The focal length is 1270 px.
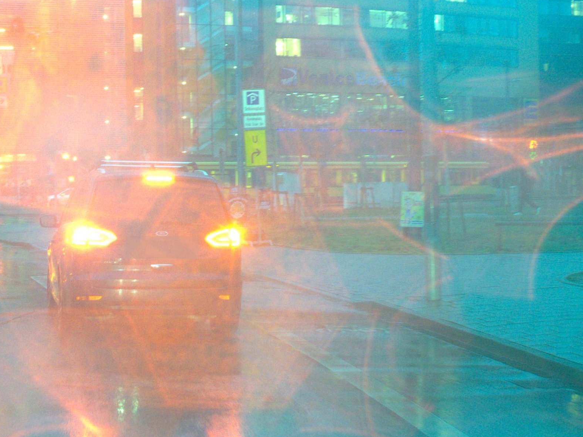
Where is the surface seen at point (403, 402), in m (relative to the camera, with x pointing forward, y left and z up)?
(9.43, -0.83, -1.36)

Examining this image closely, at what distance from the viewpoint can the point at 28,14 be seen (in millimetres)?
52220

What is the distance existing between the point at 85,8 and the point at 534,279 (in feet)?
123

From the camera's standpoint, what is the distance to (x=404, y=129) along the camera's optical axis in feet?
101

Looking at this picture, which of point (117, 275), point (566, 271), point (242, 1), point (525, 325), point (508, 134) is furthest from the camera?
point (508, 134)

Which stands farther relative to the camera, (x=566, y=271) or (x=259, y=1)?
(x=259, y=1)

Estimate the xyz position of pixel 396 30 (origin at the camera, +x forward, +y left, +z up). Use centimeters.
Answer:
(3050, -253, 450)

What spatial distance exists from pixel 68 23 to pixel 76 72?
207 cm

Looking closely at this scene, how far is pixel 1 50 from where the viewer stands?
52275 mm

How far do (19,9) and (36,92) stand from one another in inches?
135

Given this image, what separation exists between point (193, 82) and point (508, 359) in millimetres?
19904

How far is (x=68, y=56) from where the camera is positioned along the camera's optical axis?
5275 centimetres

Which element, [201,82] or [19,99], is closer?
[201,82]

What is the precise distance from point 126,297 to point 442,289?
5.23 m

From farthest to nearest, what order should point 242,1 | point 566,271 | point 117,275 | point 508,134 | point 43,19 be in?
point 508,134 > point 43,19 > point 242,1 > point 566,271 > point 117,275

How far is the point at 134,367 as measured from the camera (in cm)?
1183

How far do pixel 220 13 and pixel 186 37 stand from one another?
100 cm

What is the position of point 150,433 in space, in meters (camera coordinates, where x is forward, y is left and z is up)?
(11.82, 1.32, -2.00)

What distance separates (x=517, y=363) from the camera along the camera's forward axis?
38.4 ft

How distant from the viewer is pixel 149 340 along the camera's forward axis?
1191 cm

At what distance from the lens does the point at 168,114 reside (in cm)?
3063

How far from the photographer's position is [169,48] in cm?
3050

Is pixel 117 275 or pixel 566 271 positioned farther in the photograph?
pixel 566 271
